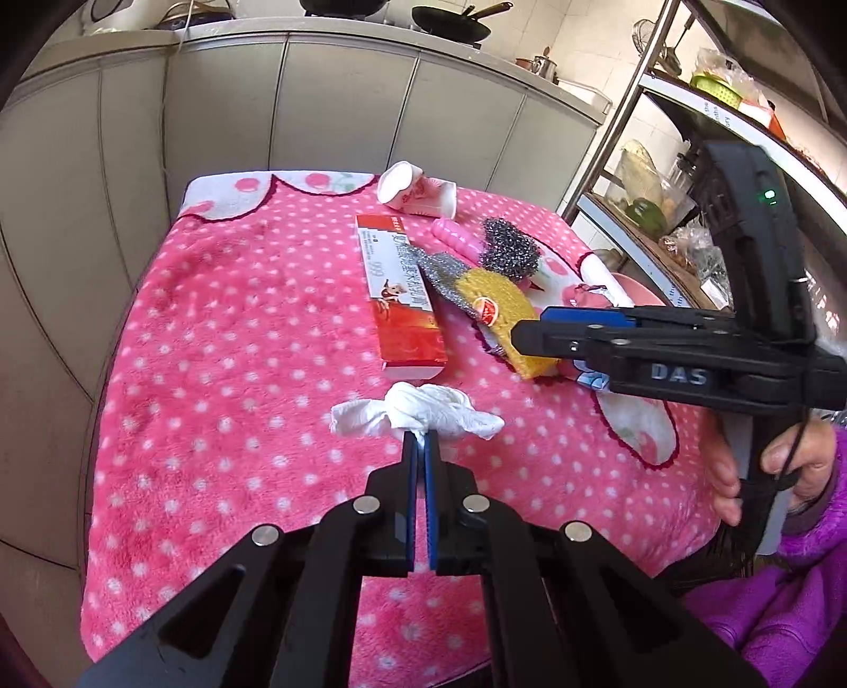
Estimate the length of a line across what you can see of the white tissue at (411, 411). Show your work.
True size: about 6.6 cm
Edges: (334, 406), (502, 419)
Apparent size = sqrt((502 - 334)^2 + (419 - 406)^2) = 169 px
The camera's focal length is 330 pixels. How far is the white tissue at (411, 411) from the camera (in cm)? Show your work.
Distance = focal length * true size / apparent size = 330 * 6.6 / 169 = 12.9 cm
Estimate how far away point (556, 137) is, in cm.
96.1
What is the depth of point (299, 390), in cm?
16.9
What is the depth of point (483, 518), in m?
0.073
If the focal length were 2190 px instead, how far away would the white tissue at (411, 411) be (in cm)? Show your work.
Distance = focal length * true size / apparent size = 2190 * 6.6 / 169 = 85.5 cm
